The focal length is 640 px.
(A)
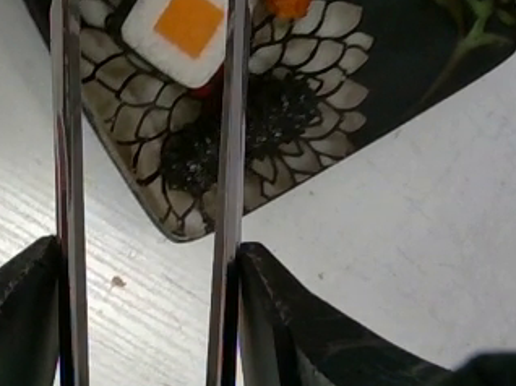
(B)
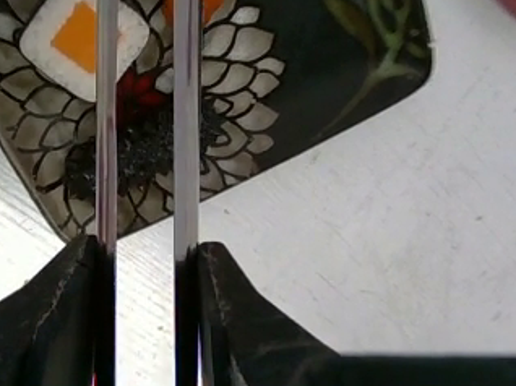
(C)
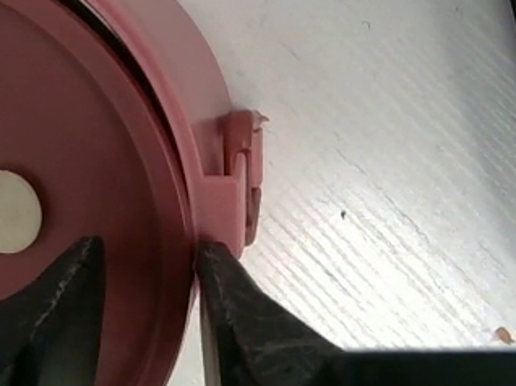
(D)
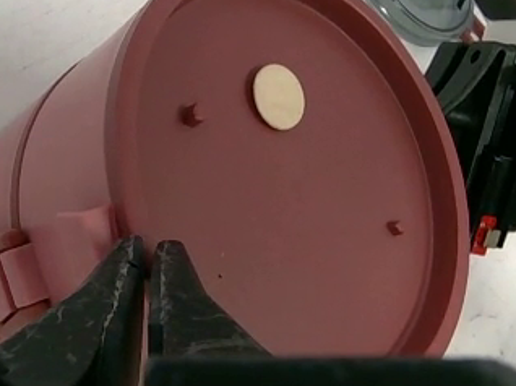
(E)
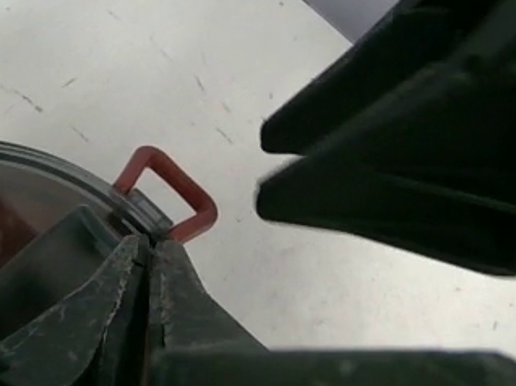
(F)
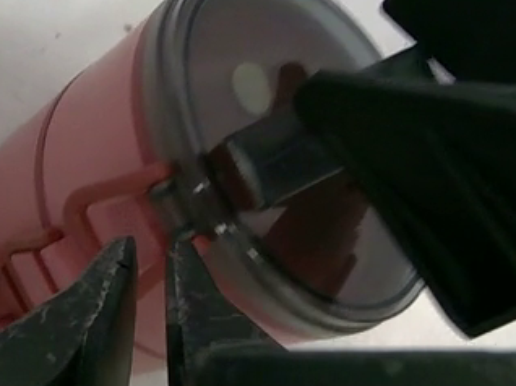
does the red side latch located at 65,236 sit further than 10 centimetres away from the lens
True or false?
True

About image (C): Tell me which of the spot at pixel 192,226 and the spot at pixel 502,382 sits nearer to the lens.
The spot at pixel 502,382

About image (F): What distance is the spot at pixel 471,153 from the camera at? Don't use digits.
Sixteen centimetres

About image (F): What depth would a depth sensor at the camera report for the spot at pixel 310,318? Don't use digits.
Twenty centimetres

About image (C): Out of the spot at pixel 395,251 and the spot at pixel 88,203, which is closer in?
The spot at pixel 88,203

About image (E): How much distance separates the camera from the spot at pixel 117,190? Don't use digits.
Twenty centimetres

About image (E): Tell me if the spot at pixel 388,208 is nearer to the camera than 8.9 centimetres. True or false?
False

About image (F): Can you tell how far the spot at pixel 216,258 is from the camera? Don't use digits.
Twenty centimetres

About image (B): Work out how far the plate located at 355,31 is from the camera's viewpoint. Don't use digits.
Thirty centimetres

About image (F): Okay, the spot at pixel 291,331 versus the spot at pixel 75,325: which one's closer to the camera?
The spot at pixel 75,325

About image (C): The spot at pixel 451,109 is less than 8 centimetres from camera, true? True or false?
False

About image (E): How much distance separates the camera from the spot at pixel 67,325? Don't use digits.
Nine centimetres

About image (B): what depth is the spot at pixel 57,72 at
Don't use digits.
Twenty-four centimetres

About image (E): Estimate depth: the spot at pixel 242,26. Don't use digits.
Fifty-one centimetres

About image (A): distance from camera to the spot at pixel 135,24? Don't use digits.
Twenty-two centimetres

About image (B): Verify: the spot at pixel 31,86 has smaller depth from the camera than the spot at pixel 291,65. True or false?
True

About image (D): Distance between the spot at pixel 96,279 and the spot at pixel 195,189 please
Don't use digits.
Six centimetres

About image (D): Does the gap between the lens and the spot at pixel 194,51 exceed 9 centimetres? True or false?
True

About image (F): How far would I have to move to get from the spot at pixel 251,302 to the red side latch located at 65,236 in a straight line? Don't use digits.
Eight centimetres

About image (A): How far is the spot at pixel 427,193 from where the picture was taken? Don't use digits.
Thirty-five centimetres

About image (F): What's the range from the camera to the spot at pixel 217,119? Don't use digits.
Twenty centimetres

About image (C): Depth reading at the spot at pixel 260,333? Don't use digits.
Nine centimetres

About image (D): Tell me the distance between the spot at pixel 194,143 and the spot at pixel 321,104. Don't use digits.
Six centimetres

